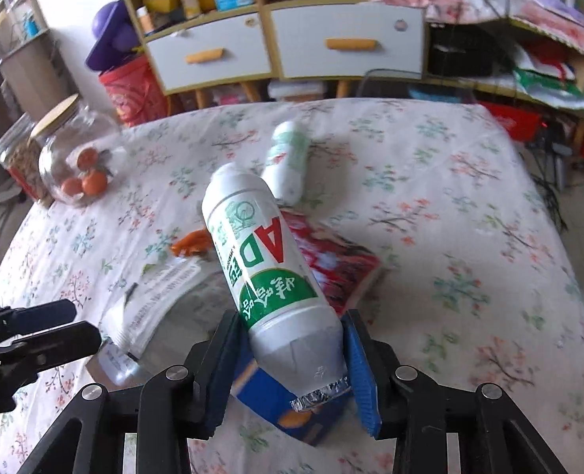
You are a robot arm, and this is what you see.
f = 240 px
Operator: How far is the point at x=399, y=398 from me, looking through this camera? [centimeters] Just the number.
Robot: 6.5
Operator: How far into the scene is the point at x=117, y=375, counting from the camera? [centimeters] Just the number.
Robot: 13.4
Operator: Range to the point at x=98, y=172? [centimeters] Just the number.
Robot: 28.7
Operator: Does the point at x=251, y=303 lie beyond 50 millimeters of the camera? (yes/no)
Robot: yes
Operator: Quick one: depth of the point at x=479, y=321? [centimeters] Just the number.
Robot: 14.5
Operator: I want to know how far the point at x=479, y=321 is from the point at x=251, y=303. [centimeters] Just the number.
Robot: 15.8
